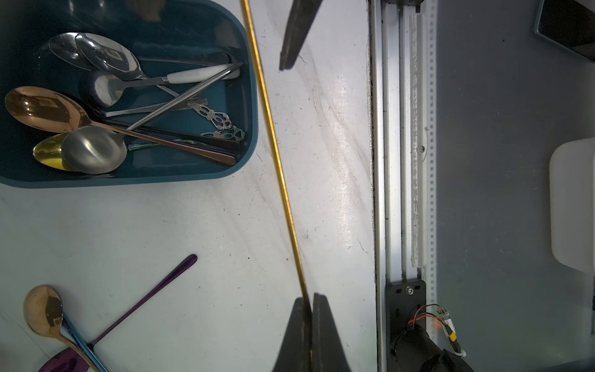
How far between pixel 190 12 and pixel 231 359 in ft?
1.29

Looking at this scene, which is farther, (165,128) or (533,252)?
(533,252)

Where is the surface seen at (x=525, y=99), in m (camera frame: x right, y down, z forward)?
(0.402, -0.151, 0.385)

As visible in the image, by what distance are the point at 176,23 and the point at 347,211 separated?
29.1 centimetres

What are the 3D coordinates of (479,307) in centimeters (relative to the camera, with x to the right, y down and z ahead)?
(32.8, 21.5, 39.8)

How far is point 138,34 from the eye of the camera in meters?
0.21

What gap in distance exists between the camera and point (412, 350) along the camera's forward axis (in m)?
0.32

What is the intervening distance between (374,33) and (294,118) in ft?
0.56

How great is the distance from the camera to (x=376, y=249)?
0.34m

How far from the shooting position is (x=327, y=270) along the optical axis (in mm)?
322

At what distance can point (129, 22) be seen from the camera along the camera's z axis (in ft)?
0.65

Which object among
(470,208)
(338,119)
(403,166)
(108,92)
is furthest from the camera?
(470,208)

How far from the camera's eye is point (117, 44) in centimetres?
21.3

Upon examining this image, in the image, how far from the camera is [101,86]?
0.22 metres

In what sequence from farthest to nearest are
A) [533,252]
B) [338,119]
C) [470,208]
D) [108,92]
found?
[533,252] > [470,208] > [338,119] > [108,92]

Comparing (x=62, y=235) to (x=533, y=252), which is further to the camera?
(x=533, y=252)

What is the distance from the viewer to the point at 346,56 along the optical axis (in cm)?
30.2

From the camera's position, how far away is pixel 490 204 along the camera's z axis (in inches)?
15.20

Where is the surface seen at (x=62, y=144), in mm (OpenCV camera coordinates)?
(-233, -38, 199)

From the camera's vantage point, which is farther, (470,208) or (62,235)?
(470,208)

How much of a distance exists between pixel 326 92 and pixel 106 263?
1.140ft

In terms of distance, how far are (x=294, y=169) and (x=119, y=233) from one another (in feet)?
0.75

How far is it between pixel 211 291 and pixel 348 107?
30.9 centimetres
